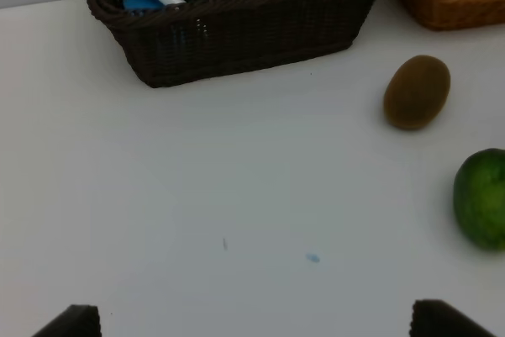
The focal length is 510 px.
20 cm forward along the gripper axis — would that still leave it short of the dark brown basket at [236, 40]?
Yes.
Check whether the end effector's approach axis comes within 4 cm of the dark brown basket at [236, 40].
Yes.
